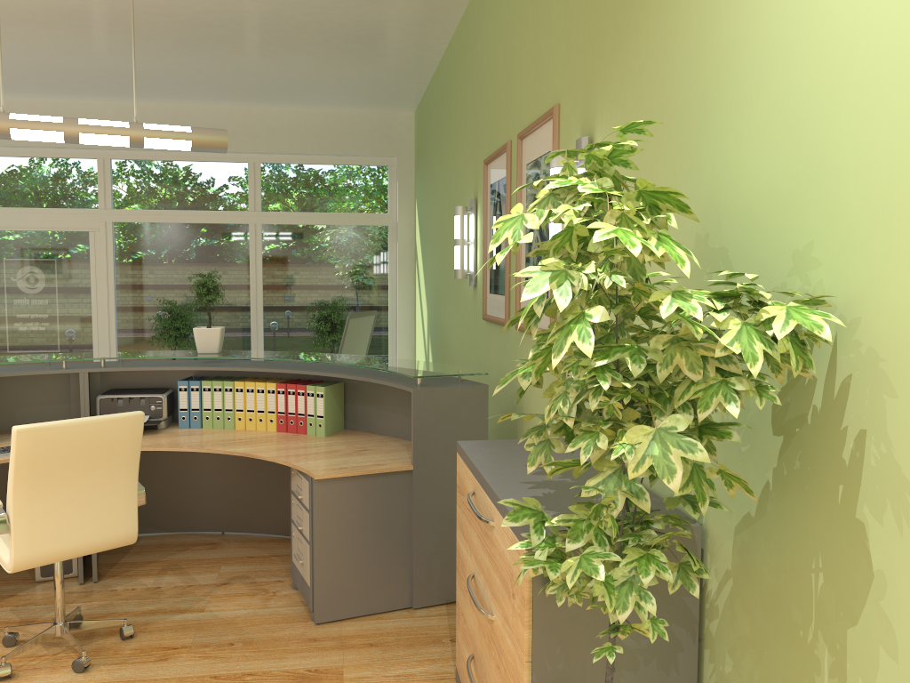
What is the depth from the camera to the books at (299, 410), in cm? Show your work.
Edges: (298, 380), (294, 432)
Actual size parallel to the image plane ≈ 30.9 cm
Apparent size = √((298 - 294)² + (432 - 380)²) = 52 px
Focal length ≈ 790 px
Distance = focal length × actual size / apparent size = 790 × 30.9 / 52 = 469.4 cm
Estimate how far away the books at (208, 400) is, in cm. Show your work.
Edges: (207, 378), (208, 428)
Actual size parallel to the image plane ≈ 29.8 cm
Apparent size = √((208 - 207)² + (428 - 378)²) = 50 px
Distance = focal length × actual size / apparent size = 790 × 29.8 / 50 = 470.8 cm
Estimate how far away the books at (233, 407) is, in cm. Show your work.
Edges: (233, 379), (233, 429)
Actual size parallel to the image plane ≈ 29.7 cm
Apparent size = 429 - 379 = 50 px
Distance = focal length × actual size / apparent size = 790 × 29.7 / 50 = 469.3 cm
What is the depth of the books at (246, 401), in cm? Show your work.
Edges: (244, 379), (245, 429)
Actual size parallel to the image plane ≈ 29.3 cm
Apparent size = √((245 - 244)² + (429 - 379)²) = 50 px
Distance = focal length × actual size / apparent size = 790 × 29.3 / 50 = 462.9 cm
